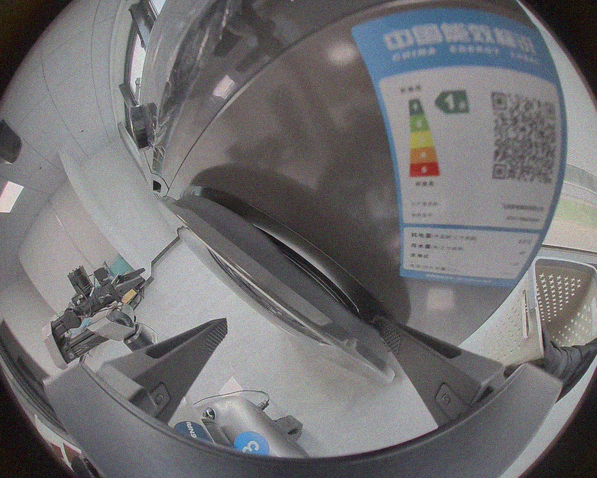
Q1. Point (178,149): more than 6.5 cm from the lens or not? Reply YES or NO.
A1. YES

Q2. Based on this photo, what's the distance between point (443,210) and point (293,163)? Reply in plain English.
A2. A string stretched from point (443,210) to point (293,163) would measure 6.1 cm.

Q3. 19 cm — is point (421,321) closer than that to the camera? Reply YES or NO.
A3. YES

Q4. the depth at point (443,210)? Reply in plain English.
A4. The range from the camera to point (443,210) is 4.3 cm.

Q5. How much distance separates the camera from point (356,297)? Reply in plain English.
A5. Point (356,297) has a depth from the camera of 11.5 cm.

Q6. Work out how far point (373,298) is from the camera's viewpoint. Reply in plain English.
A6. The range from the camera to point (373,298) is 10.7 cm.

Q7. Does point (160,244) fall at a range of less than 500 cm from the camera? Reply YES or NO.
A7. YES

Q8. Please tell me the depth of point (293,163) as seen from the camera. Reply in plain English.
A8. Point (293,163) is at a depth of 6.5 cm.

